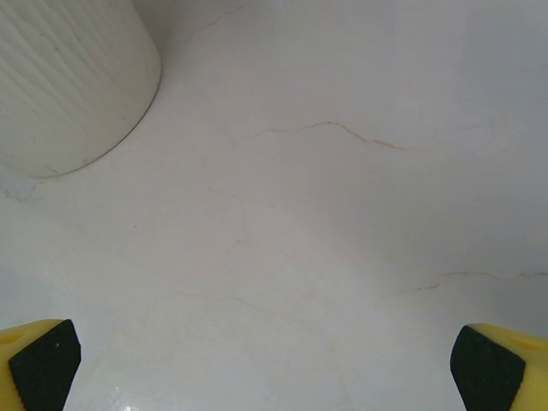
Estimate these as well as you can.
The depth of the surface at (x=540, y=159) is 0.27 m.
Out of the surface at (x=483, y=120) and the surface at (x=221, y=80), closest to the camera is the surface at (x=483, y=120).
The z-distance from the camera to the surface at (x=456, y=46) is 0.33 m.
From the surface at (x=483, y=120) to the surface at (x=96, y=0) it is 0.32 m.
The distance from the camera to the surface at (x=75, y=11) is 0.29 m.
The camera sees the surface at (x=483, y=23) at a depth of 0.34 m.
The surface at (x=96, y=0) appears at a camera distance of 0.31 m.
